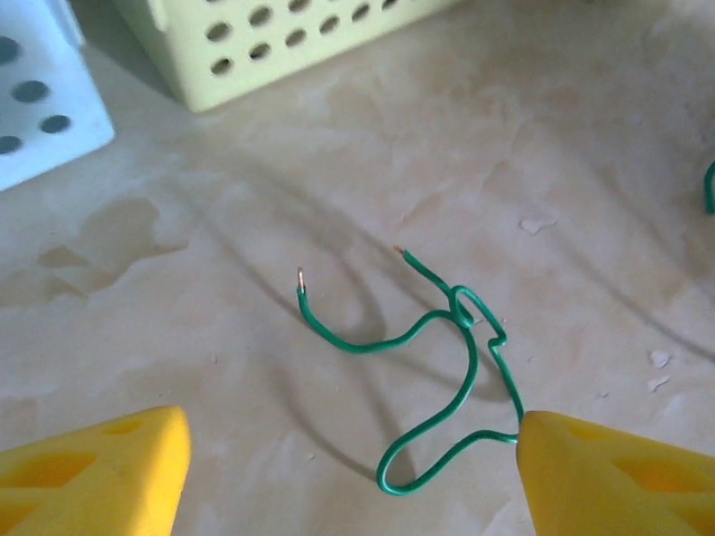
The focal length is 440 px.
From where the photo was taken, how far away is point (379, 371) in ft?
0.50

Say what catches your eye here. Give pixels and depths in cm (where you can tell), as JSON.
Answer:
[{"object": "worktop", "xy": [581, 135], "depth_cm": 20.0}, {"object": "green cable", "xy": [369, 347]}]

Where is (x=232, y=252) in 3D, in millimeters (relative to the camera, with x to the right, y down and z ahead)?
(-41, -7, 154)

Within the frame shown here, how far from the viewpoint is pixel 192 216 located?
155 mm

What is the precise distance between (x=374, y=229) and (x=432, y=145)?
1.85 inches

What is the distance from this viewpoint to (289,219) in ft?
0.53

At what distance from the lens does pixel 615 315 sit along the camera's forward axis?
17.5 cm

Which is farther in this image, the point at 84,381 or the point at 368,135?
the point at 368,135

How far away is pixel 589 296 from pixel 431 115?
0.10m

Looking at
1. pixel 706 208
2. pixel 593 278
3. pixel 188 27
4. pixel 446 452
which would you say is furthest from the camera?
pixel 706 208

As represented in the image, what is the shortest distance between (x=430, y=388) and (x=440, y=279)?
1.54 inches

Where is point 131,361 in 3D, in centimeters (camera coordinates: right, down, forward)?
(-6.9, 2.8, 13.8)

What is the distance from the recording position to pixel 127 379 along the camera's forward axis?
5.38 inches

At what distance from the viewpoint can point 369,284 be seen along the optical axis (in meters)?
0.16

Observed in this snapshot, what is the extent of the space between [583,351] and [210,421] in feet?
0.45

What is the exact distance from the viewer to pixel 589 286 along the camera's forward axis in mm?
177

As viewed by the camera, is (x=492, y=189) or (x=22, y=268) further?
(x=492, y=189)

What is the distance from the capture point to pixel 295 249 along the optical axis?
15.9cm
